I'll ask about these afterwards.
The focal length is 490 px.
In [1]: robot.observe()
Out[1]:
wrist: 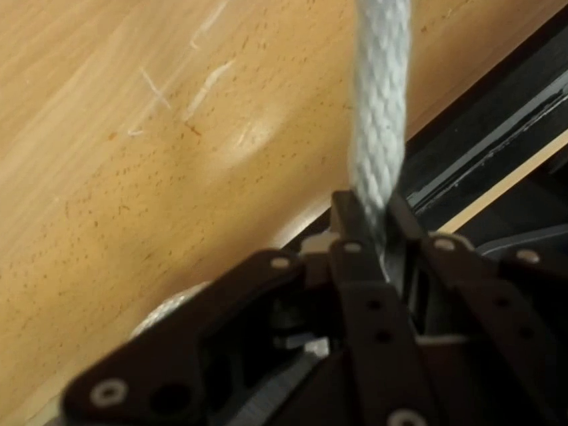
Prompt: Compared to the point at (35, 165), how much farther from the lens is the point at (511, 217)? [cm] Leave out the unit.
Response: 98

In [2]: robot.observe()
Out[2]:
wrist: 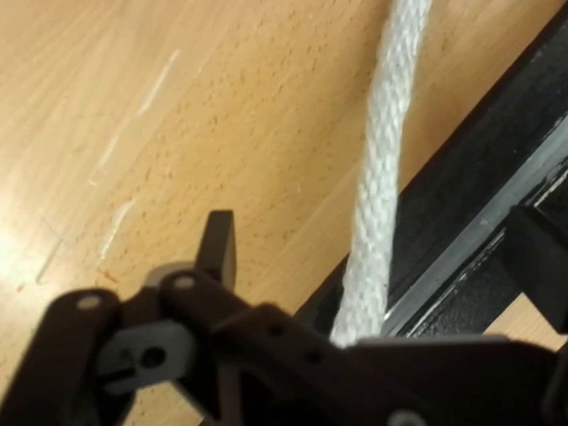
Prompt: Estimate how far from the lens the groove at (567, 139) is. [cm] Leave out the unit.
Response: 18

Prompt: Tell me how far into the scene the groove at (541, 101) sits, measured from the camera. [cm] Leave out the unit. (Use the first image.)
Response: 27

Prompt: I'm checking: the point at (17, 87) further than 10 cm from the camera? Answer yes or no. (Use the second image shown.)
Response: Yes

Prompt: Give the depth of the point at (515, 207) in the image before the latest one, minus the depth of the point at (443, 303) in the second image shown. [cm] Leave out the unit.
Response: 109

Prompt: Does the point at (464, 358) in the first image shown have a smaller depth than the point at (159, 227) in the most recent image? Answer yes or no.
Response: Yes

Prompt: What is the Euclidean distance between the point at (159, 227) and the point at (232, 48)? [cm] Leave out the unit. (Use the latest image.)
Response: 9

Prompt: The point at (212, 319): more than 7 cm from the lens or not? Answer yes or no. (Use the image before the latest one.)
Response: Yes

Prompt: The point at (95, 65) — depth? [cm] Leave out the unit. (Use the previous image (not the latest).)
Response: 25

